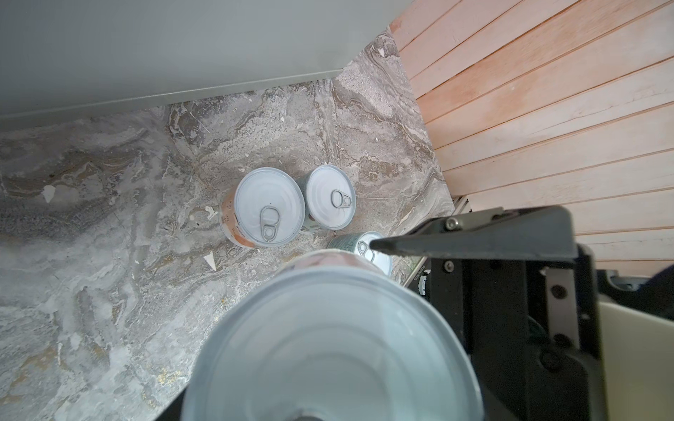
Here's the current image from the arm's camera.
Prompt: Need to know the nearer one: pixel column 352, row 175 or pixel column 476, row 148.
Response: pixel column 352, row 175

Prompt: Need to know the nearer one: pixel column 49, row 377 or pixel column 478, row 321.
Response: pixel column 478, row 321

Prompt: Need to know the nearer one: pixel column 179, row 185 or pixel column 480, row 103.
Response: pixel column 179, row 185

